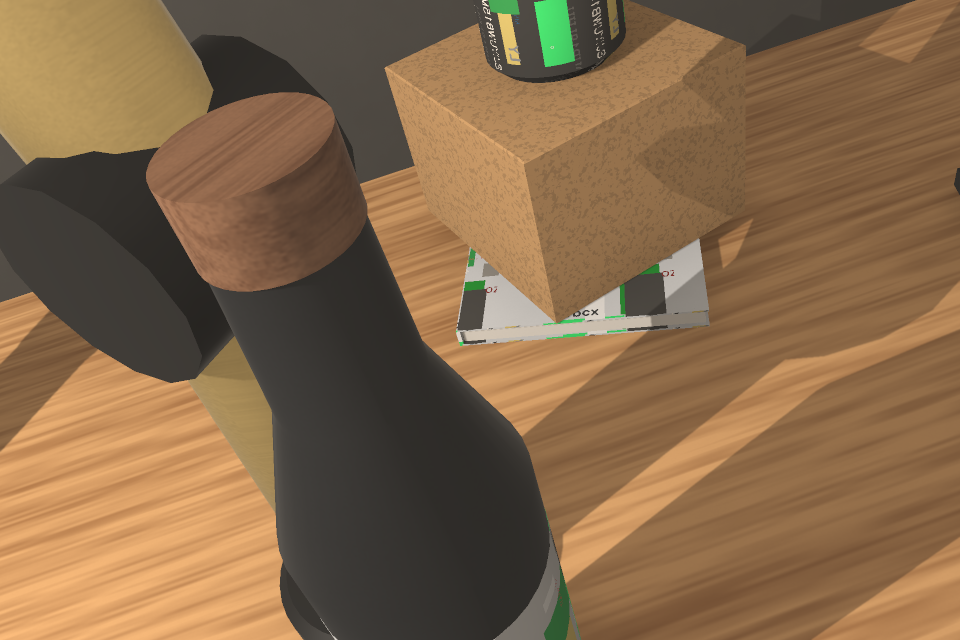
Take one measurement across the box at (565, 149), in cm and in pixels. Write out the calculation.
Actual span ≈ 18.4 cm
Opposite edges: (432, 213), (745, 65)
Apparent span = √((745 - 432)² + (213 - 65)²) = 346 px
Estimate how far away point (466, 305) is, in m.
0.428
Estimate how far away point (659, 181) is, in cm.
39.0
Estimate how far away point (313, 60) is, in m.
0.615
